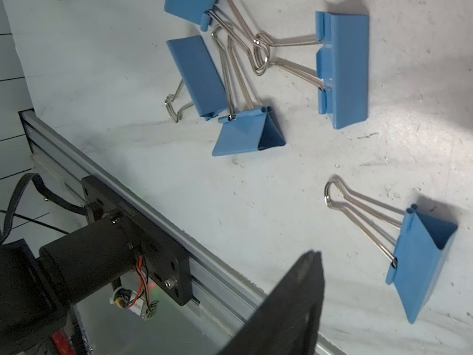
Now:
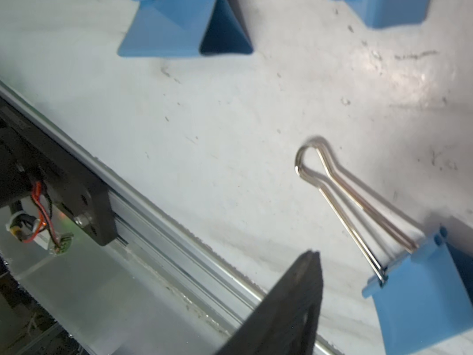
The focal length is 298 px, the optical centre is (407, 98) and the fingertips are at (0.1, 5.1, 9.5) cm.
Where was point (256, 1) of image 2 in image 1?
[286, 116]
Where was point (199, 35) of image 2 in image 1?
[257, 138]
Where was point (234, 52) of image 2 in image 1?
[276, 145]
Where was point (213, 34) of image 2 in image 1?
[264, 137]
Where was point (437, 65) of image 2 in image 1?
[378, 139]
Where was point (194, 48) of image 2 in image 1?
[254, 146]
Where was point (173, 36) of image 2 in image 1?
[243, 140]
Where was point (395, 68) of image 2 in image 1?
[359, 143]
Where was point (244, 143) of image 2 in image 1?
[283, 201]
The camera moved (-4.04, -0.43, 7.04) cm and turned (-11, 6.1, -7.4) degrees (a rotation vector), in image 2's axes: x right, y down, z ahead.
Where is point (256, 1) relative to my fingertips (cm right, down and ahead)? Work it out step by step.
Match in image 1: (286, 116)
Lens distortion: small, but non-square pixels can throw off triangulation
Depth by eye: about 10.0 cm
Right of the camera: about -5.1 cm
Down from the camera: about -3.0 cm
Offset = (right, down, depth) - fingertips = (-5.1, -3.0, 10.0) - (0.1, 5.1, 9.5) = (-5.2, -8.1, 0.5) cm
Between the fingers? no
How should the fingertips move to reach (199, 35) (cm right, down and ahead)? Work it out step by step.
Match in image 1: (257, 138)
Lens distortion: small, but non-square pixels can throw off triangulation
Depth by eye: about 9.5 cm
Right of the camera = (x - centre x) * depth / focal length = (199 - 407) * 9.5 / 298 = -6.6 cm
Down from the camera = (y - centre y) * depth / focal length = (35 - 98) * 9.5 / 298 = -2.0 cm
Offset = (right, down, depth) - fingertips = (-6.6, -2.0, 9.5) - (0.1, 5.1, 9.5) = (-6.7, -7.1, 0.0) cm
Between the fingers? no
